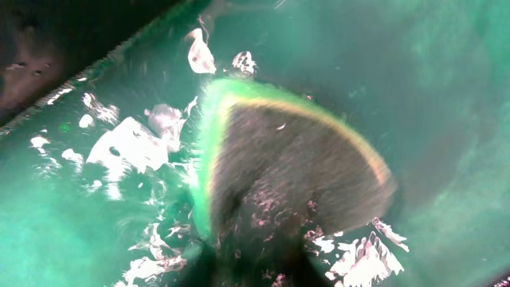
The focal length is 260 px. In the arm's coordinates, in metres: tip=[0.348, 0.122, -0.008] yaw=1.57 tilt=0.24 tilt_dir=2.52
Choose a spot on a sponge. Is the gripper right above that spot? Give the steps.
Sponge: at (292, 172)
Where the gripper would land: (252, 234)
Error right in the image ≈ 0.012 m
Error up in the image ≈ 0.027 m
Image right, in the arm's axes = (cos(yaw), sin(yaw)) = (cos(1.57), sin(1.57)) = (0.001, 1.000)
Image up, in the arm's axes = (-sin(yaw), cos(yaw)) = (-1.000, 0.001)
Move = error right × image right + error up × image up = 0.012 × (0.001, 1.000) + 0.027 × (-1.000, 0.001) = (-0.027, 0.012) m
Goal = tip + move = (0.348, 0.122) + (-0.027, 0.012) = (0.321, 0.134) m
Distance to move = √((-0.027)² + 0.012²) = 0.030 m
Lined up (within 0.02 m)? 0.030 ≥ 0.02, so no
